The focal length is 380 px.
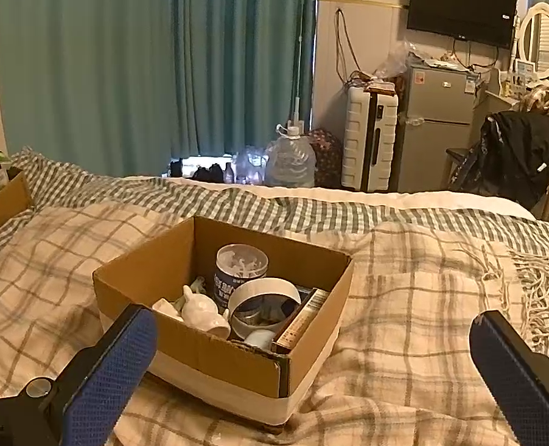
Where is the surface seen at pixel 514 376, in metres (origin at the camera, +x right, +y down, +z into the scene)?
(0.058, 0.039, 0.073)

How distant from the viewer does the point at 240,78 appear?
2.331 metres

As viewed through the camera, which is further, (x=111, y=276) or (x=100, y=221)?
(x=100, y=221)

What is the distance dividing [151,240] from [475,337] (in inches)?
15.04

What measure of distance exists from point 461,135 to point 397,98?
46.3cm

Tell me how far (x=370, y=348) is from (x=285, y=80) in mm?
2209

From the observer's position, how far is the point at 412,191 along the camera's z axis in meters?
2.109

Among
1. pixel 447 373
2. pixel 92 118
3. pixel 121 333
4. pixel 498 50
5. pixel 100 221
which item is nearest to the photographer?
pixel 121 333

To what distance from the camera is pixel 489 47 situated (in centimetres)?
194.4

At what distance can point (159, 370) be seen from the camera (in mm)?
332

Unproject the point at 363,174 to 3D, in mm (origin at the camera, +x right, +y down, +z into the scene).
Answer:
(505, -277, 2094)

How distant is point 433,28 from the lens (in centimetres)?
194.2

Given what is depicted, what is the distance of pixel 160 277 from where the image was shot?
1.464 feet

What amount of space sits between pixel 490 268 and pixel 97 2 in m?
1.690

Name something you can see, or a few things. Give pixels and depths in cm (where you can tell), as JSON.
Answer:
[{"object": "open cardboard box", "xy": [195, 344], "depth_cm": 29.2}, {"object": "small brown carton", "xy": [301, 322]}, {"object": "blue-labelled tub", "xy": [240, 271], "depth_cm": 41.8}, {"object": "water jug", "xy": [292, 158]}]

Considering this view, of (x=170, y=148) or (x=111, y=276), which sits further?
(x=170, y=148)

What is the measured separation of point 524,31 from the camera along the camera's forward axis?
1.790 m

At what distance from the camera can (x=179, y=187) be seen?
2.380 feet
